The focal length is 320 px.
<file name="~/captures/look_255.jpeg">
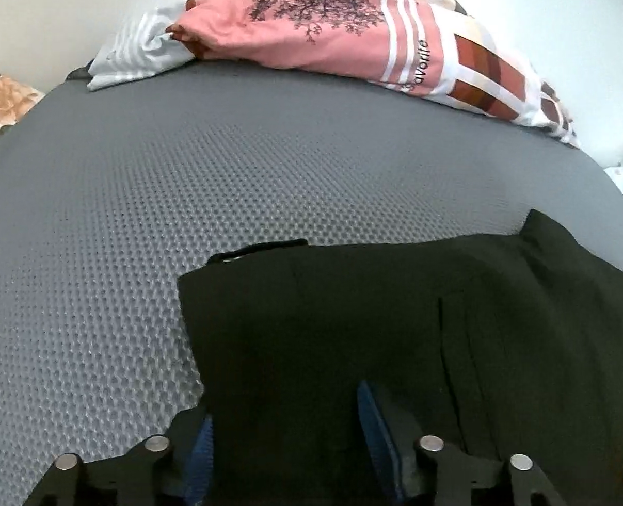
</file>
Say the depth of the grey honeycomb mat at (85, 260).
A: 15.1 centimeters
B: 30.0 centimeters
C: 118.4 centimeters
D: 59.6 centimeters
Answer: A
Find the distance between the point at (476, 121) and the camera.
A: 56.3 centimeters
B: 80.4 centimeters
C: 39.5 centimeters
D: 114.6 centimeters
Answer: C
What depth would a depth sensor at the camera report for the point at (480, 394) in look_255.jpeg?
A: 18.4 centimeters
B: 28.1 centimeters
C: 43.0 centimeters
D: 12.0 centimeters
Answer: D
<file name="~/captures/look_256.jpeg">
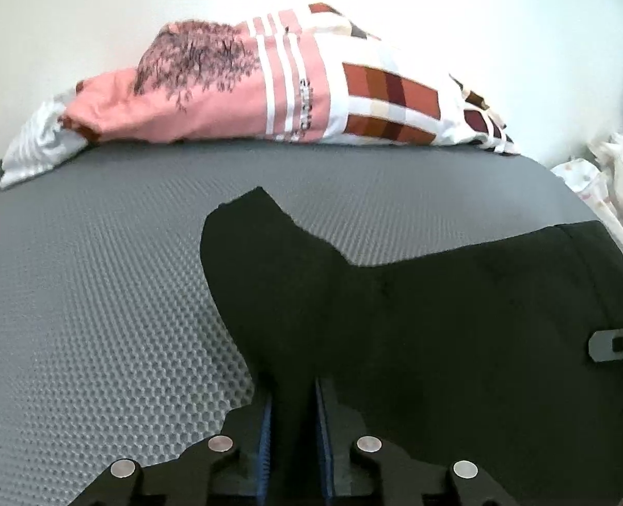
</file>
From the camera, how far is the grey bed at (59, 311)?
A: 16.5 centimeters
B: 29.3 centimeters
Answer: A
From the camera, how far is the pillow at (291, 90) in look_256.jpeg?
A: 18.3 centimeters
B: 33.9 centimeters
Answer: B
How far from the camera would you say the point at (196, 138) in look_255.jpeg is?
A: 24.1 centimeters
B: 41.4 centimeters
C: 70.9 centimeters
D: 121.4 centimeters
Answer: A
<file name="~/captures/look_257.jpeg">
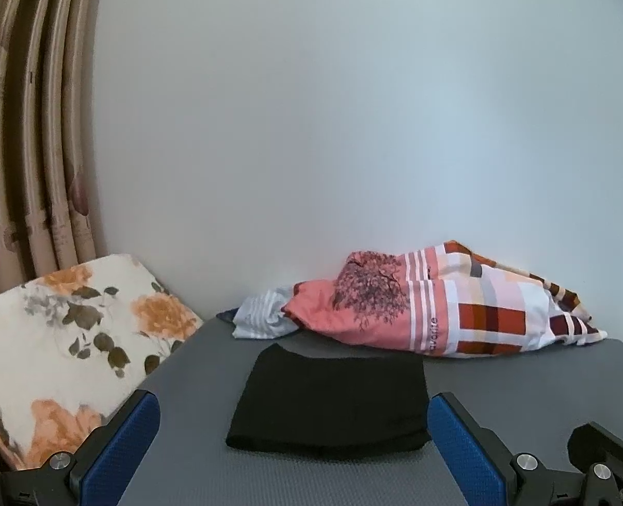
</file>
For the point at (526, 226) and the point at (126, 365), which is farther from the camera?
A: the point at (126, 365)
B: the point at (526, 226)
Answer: B
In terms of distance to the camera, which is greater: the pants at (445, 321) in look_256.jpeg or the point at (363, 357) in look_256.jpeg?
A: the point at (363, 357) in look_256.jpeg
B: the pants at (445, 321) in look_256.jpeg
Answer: B
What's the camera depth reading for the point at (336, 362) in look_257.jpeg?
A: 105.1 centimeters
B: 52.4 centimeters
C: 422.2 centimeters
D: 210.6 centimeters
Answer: B
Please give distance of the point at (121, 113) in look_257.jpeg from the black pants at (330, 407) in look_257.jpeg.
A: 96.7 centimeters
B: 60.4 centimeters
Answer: A
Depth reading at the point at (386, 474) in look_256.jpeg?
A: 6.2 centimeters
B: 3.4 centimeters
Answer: A
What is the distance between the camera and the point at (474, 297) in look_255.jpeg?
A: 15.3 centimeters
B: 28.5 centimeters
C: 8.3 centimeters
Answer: A
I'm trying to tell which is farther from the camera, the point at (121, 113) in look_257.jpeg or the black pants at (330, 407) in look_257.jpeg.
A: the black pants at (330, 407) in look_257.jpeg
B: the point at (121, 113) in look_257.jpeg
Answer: B
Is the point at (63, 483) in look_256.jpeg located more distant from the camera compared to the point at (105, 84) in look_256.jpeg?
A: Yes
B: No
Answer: B
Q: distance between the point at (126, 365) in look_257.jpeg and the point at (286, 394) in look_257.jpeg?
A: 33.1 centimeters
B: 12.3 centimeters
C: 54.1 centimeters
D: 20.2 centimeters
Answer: A
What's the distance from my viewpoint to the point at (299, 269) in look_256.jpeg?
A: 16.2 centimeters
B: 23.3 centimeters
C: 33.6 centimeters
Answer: A
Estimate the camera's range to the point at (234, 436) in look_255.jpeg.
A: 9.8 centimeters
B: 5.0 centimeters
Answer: A
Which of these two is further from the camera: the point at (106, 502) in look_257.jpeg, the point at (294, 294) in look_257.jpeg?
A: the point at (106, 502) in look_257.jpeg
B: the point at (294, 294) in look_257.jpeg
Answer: B
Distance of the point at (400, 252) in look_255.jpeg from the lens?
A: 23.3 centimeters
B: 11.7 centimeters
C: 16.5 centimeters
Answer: C
